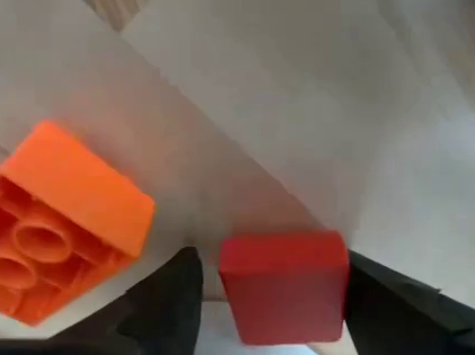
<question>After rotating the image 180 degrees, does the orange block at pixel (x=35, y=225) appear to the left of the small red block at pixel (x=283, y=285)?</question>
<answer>No.</answer>
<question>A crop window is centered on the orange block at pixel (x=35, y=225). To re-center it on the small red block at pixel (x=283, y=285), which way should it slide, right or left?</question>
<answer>Right.</answer>
